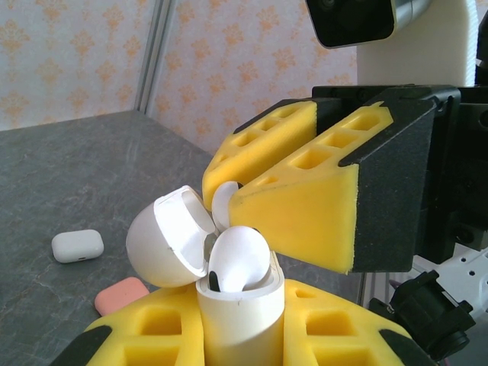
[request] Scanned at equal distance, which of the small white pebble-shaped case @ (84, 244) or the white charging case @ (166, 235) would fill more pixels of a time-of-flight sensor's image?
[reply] the small white pebble-shaped case
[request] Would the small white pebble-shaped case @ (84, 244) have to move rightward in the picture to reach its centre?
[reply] yes
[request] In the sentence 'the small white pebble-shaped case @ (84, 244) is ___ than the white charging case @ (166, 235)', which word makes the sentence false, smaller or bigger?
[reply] smaller
